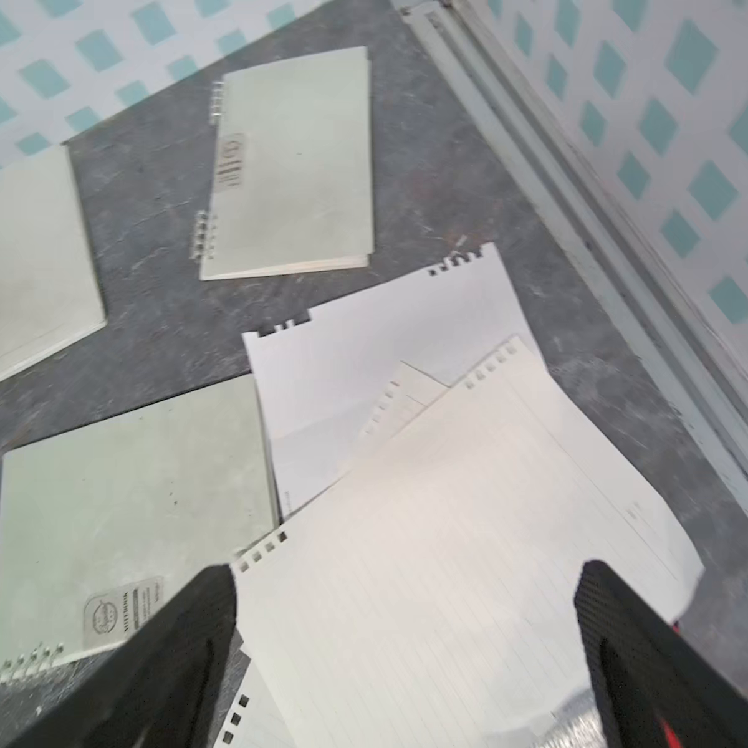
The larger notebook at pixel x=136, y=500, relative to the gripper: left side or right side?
I'm going with left.

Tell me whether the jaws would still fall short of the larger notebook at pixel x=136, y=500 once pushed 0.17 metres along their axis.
no

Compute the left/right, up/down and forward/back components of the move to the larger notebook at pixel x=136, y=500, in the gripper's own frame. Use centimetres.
The gripper should go 16.5 centimetres left, 9.8 centimetres down and 13.1 centimetres forward.

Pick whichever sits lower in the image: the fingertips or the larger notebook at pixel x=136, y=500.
The fingertips are lower in the image.

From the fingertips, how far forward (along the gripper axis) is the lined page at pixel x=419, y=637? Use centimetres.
The lined page at pixel x=419, y=637: 9.0 centimetres.

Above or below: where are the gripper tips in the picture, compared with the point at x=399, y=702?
In the picture, the gripper tips are above the point at x=399, y=702.

